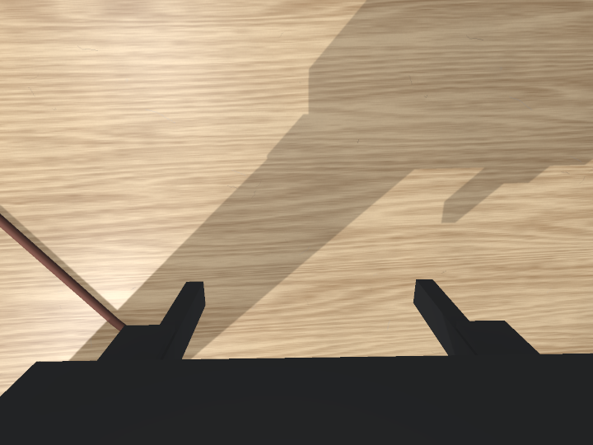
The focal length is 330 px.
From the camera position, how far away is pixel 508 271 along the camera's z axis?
0.699ft

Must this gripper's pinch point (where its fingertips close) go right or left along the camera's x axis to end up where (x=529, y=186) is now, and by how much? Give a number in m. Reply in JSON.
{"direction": "right", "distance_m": 0.131}

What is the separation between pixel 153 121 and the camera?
6.88 inches

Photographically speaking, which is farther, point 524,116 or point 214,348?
point 214,348

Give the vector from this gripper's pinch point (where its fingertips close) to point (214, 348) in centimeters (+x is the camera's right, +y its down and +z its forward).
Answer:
(-6.1, 4.9, 5.5)

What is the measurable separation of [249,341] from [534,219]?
195 millimetres

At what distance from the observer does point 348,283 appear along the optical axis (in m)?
0.210

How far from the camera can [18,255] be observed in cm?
19.4

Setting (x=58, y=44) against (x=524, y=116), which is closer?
(x=58, y=44)

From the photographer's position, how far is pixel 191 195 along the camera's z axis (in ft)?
0.617

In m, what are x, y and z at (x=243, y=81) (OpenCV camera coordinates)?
(-0.027, -0.073, 0.171)

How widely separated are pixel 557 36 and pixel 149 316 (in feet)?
0.917

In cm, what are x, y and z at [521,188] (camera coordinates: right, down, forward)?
(13.3, -2.0, 19.6)

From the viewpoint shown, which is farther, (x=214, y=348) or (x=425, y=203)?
(x=214, y=348)

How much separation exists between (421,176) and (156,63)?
0.154 m

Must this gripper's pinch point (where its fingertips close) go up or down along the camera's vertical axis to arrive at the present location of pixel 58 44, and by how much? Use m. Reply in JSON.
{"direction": "up", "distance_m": 0.121}

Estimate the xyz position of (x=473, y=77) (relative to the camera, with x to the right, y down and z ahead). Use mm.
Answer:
(94, -77, 176)

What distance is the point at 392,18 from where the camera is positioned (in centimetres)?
16.5

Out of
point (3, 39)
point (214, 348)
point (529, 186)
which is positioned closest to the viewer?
point (3, 39)

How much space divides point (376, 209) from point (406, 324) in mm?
84

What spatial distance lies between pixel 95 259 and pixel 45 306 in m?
0.047

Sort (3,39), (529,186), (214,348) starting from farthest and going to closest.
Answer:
(214,348) > (529,186) > (3,39)

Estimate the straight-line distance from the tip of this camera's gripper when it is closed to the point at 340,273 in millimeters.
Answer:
48

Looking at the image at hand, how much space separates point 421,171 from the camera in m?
0.190

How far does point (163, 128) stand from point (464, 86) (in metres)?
0.162

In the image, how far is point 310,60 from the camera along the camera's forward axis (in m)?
0.169

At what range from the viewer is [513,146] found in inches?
7.41
